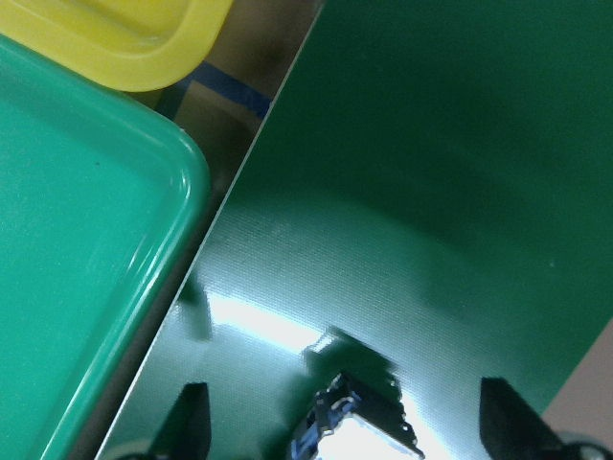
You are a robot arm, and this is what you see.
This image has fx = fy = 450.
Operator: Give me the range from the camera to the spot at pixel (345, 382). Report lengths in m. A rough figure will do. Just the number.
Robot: 0.17
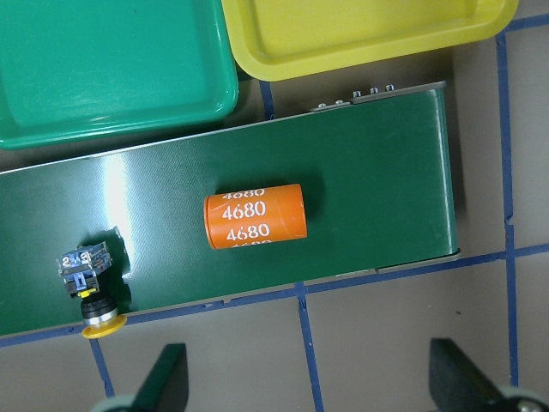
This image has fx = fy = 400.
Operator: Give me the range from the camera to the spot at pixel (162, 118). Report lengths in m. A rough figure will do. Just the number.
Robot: 0.38
